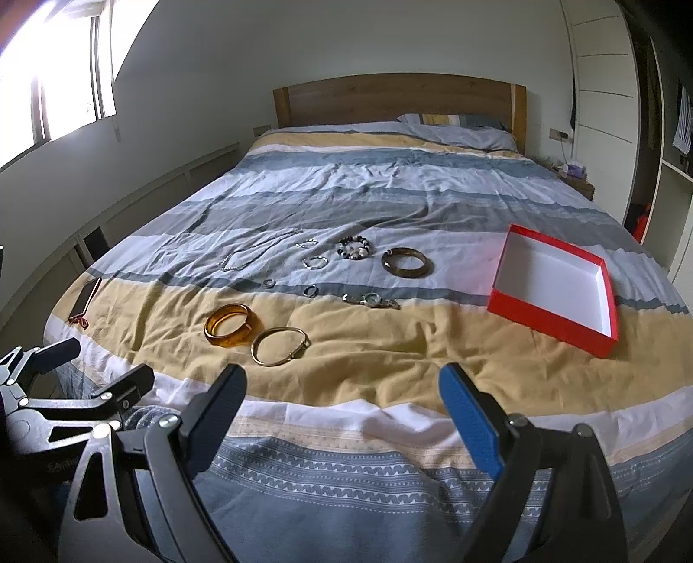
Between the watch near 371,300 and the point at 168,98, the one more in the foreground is the watch near 371,300.
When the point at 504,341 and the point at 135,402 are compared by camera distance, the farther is the point at 504,341.
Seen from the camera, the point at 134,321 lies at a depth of 14.6 in.
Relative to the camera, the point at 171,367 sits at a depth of 11.7 in.
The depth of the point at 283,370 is 10.2 in.
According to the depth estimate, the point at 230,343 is 12.2 in from the camera.
